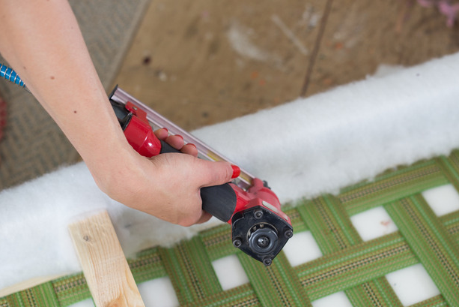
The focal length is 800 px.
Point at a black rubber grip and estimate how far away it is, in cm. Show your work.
Position in the image: (213, 194)
Edges: (161, 140), (233, 215)
Size in the image = √((233 − 161)² + (215 − 140)²) = 104 px
Physical size ≈ 9.4 cm
Distance = focal length × physical size ÷ size in the image = 800 × 9.4 ÷ 104 = 72.3 cm
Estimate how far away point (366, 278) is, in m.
0.83
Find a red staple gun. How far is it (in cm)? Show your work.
Position in the image: (216, 200)
Edges: (111, 94), (284, 245)
Size in the image = √((284 − 111)² + (245 − 94)²) = 230 px
Physical size ≈ 20.9 cm
Distance = focal length × physical size ÷ size in the image = 800 × 20.9 ÷ 230 = 72.7 cm
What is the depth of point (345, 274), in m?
0.83
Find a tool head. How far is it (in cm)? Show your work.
Position in the image: (260, 233)
Edges: (231, 221), (285, 243)
Size in the image = √((285 − 231)² + (243 − 221)²) = 58 px
Physical size ≈ 5.3 cm
Distance = focal length × physical size ÷ size in the image = 800 × 5.3 ÷ 58 = 73.1 cm
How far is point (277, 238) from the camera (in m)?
0.73
